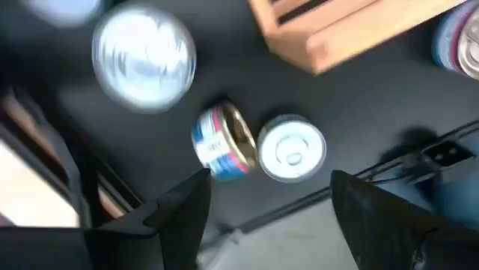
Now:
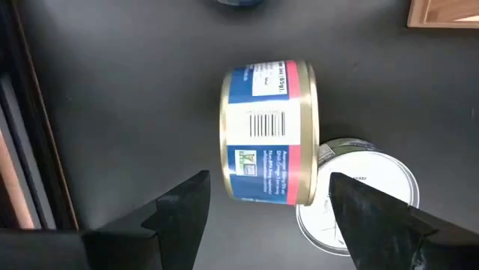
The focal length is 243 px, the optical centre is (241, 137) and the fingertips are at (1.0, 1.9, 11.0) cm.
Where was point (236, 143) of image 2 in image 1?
[207, 160]
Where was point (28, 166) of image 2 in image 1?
[114, 195]
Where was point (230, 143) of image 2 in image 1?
[205, 160]
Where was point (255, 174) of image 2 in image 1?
[222, 168]
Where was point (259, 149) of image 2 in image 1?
[217, 158]
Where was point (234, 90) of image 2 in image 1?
[195, 135]
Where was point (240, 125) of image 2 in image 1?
[204, 151]
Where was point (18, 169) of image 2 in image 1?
[109, 197]
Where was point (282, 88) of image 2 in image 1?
[213, 128]
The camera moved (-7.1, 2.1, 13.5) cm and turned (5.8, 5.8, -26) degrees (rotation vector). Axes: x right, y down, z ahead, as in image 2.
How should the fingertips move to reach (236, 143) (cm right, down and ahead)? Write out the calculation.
Same point in image 1: (207, 160)
Lens distortion: small
With the camera's turn undone = (207, 160) rotated by (-5.8, -5.8, 26) degrees = (169, 162)
Disparity in x = 169 - 236 = -67 px
Pixels from centre = 169 - 241 = -72 px
Depth = (focal length * move right - pixels from centre * move ahead) / disparity = (243 * (-7.1) - (-72) * 13.5) / (-67) = (-1725.3 - (-972)) / (-67) = -753.3 / (-67) = 11.2 cm
Right of the camera = (x - centre x) * depth / focal length = (236 - 241) * 11.2 / 243 = -0.2 cm
Down from the camera = (y - centre y) * depth / focal length = (143 - 137) * 11.2 / 243 = 0.3 cm
Offset = (right, down, depth) - fingertips = (-0.2, 0.3, 11.2) - (1.0, 1.9, 11.0) = (-1.2, -1.6, 0.2) cm
Between the fingers? maybe
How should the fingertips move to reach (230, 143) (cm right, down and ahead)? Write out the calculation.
Same point in image 1: (205, 160)
Lens distortion: small
With the camera's turn undone = (205, 160) rotated by (-5.8, -5.8, 26) degrees = (167, 161)
Disparity in x = 167 - 230 = -63 px
Pixels from centre = 167 - 241 = -74 px
Depth = (focal length * move right - pixels from centre * move ahead) / disparity = (243 * (-7.1) - (-74) * 13.5) / (-63) = (-1725.3 - (-999)) / (-63) = -726.3 / (-63) = 11.5 cm
Right of the camera = (x - centre x) * depth / focal length = (230 - 241) * 11.5 / 243 = -0.5 cm
Down from the camera = (y - centre y) * depth / focal length = (143 - 137) * 11.5 / 243 = 0.3 cm
Offset = (right, down, depth) - fingertips = (-0.5, 0.3, 11.5) - (1.0, 1.9, 11.0) = (-1.5, -1.6, 0.5) cm
Between the fingers? maybe
